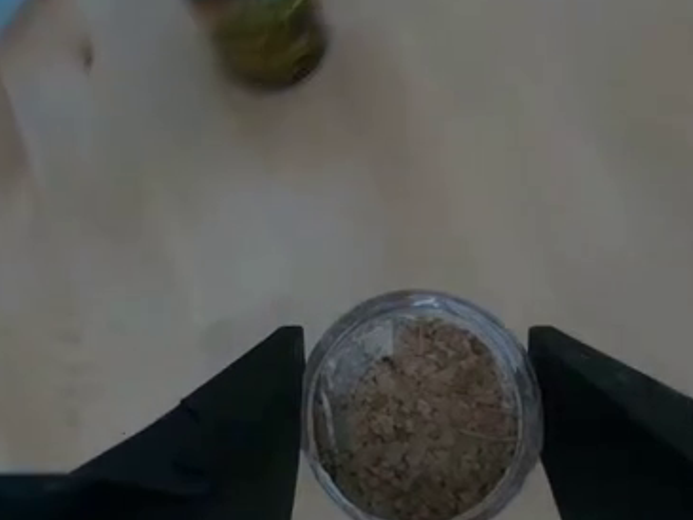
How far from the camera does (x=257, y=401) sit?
7.6cm

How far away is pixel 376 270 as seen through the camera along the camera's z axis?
0.778 feet

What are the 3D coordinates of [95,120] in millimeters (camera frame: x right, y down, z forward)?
(-107, -59, 261)

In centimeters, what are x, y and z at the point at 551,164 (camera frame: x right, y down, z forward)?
(8.1, -3.8, 24.0)

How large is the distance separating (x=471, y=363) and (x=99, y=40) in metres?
0.24

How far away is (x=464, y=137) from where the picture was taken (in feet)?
0.81

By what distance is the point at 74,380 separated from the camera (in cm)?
23.8

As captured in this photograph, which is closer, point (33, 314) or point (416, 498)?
point (416, 498)

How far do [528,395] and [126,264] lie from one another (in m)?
0.19

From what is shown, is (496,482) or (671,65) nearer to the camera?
(496,482)

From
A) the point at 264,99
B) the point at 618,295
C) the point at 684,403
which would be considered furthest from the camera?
the point at 264,99

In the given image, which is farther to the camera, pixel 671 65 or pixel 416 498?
pixel 671 65

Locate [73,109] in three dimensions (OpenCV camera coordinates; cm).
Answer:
(-11.7, -6.5, 26.3)

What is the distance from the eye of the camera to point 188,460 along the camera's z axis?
0.06 meters

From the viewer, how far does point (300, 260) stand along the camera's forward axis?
0.789 feet

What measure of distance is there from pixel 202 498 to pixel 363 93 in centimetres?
21.7

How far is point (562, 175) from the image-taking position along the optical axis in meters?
0.24

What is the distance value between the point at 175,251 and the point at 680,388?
7.73 inches

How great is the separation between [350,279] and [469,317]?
143mm

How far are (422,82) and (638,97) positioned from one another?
0.286 ft

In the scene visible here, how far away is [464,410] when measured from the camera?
0.301 feet

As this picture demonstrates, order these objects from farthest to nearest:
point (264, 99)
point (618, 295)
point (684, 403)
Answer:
point (264, 99)
point (618, 295)
point (684, 403)

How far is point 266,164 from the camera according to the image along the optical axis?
9.85 inches
